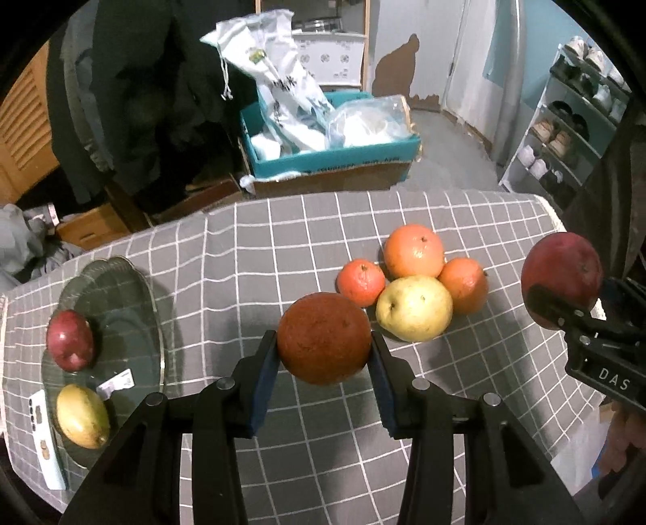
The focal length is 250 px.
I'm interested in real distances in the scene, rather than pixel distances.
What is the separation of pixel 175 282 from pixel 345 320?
221 mm

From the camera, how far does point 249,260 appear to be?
24.7 cm

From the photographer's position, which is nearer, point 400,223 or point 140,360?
point 140,360

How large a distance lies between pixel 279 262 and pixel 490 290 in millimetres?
264

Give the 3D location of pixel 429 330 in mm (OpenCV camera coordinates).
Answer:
(90, 48, 188)

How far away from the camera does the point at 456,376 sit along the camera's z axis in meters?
0.211

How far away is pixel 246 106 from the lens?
0.462 meters

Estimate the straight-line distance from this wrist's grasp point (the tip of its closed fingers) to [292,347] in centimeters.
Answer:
3.5

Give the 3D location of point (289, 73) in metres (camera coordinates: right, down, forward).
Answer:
(-0.070, -0.434, 0.409)

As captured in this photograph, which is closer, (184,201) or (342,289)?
(342,289)

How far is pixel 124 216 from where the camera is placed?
1.928 ft

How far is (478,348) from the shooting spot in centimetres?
22.7

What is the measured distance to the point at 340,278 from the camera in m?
0.229

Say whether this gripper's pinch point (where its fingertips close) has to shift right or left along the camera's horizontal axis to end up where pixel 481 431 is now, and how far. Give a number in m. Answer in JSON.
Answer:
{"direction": "right", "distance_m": 0.048}

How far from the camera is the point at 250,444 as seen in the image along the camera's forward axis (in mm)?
157

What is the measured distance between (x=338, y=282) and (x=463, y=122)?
1.800 metres

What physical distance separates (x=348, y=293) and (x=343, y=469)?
0.159 metres

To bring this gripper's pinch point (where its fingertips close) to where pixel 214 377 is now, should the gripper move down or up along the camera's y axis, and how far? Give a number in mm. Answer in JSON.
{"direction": "down", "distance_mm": 54}

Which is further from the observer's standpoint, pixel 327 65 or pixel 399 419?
pixel 327 65

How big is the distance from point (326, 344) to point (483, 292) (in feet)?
0.649

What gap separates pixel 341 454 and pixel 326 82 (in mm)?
767

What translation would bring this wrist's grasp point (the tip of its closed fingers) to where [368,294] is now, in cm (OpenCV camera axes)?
(4.2, -1.5, 8.7)

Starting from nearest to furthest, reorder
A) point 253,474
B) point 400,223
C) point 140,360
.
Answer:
1. point 253,474
2. point 140,360
3. point 400,223

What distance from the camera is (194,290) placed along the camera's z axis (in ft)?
0.743

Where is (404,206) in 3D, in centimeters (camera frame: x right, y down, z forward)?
(10.6, -8.4, 29.7)

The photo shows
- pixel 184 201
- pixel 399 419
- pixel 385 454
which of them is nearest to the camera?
pixel 399 419

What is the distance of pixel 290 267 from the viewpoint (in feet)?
0.837
